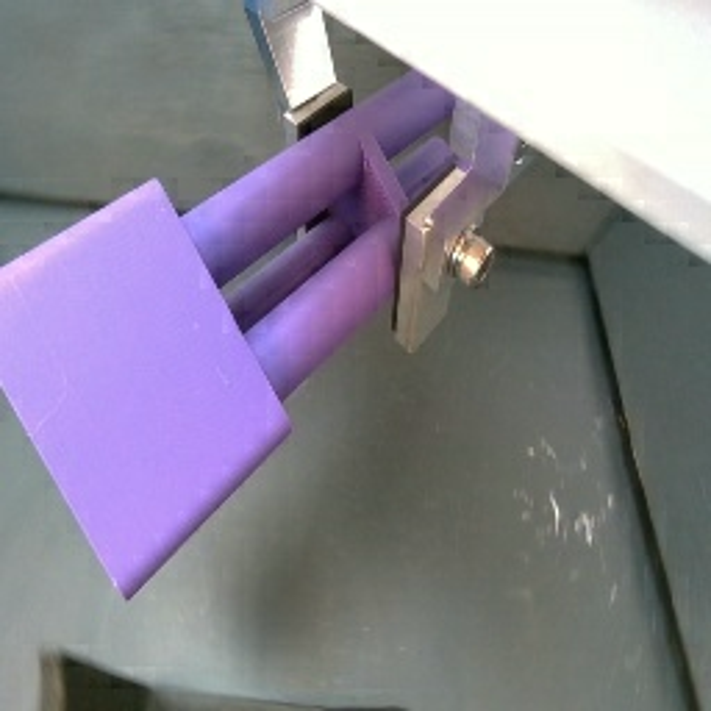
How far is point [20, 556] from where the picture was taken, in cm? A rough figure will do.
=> 20
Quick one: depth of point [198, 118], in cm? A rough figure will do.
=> 28
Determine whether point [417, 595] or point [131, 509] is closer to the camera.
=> point [131, 509]
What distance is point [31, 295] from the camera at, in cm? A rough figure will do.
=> 8
